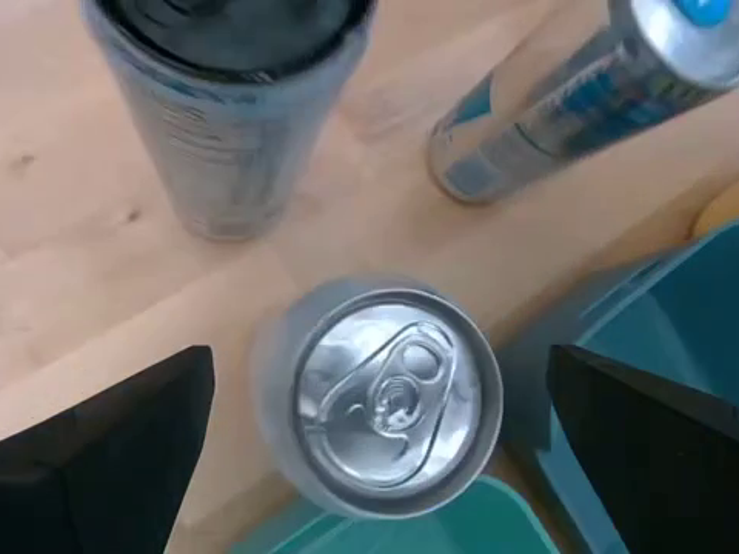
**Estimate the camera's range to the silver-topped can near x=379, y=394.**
0.121 meters

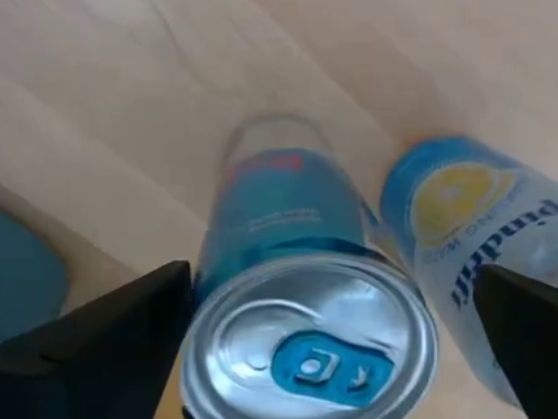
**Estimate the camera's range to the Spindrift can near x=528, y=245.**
0.111 meters

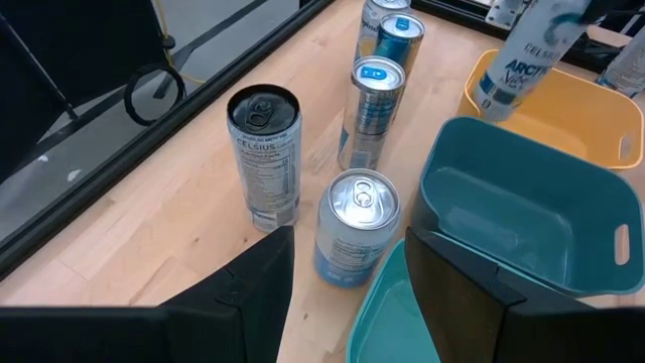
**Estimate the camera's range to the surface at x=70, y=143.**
1.469 meters

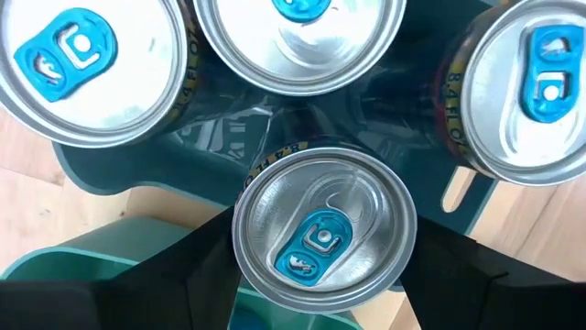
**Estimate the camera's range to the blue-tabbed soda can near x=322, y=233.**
0.081 meters

